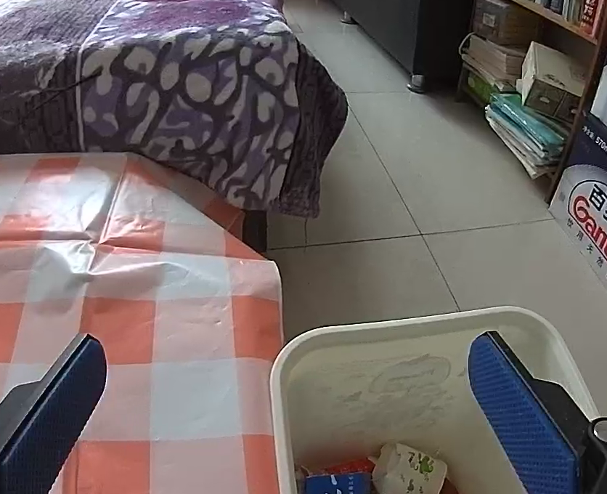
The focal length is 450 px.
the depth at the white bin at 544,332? 313 mm.
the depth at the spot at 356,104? 1149 mm.
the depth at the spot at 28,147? 486 mm.
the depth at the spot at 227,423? 256 mm.
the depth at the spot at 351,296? 677 mm.
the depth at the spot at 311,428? 389 mm.
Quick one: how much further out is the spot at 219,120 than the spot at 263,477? 268 mm.
